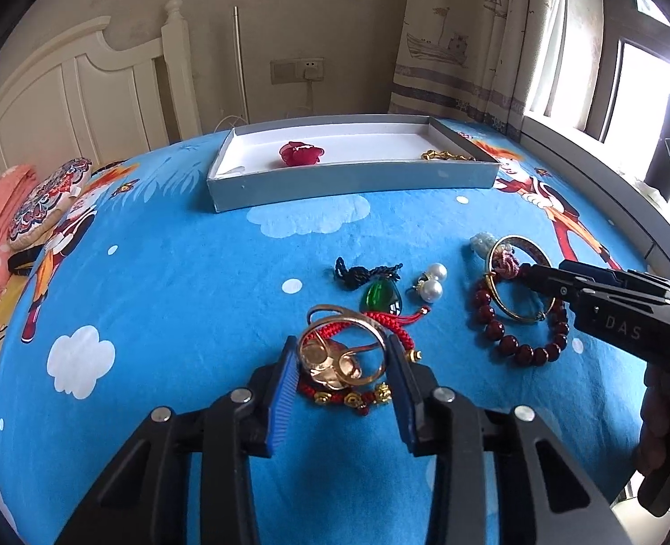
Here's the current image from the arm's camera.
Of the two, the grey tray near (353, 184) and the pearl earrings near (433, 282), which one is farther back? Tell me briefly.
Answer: The grey tray, I'd say.
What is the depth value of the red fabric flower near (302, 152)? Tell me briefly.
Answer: Estimated at 25.8 cm.
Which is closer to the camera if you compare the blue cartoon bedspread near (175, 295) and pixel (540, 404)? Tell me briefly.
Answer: The closer one is pixel (540, 404).
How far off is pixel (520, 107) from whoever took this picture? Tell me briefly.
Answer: Around 36.1 cm.
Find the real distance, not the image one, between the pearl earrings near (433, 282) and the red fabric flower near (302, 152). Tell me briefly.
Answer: Somewhere around 18.7 cm.
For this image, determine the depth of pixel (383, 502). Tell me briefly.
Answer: That's 8.6 cm.
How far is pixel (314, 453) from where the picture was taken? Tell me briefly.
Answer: Approximately 10.3 cm.
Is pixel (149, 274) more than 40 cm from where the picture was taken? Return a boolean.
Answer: false
